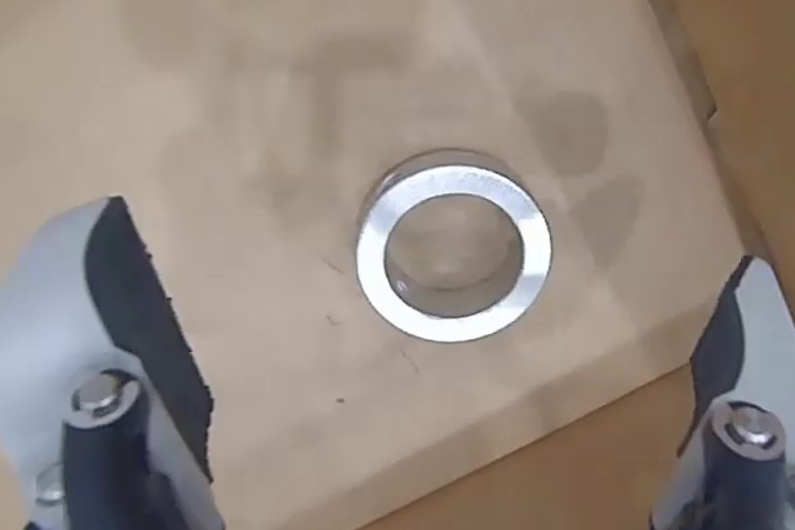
(1) Camera-to-metal flanged bushing at pixel (460, 311) range? No need to be exact.
Solution: Around 17 centimeters.
(2) Would the metal flanged bushing at pixel (460, 311) make it through a 9 centimeters-wide passage?
Solution: Yes.
